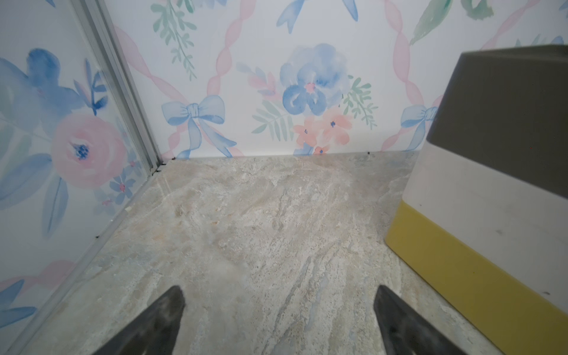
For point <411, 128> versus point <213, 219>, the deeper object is point <411, 128>.
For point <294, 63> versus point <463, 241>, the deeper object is point <294, 63>.
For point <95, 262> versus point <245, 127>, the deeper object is point <245, 127>.
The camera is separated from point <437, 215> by 20.0 cm.
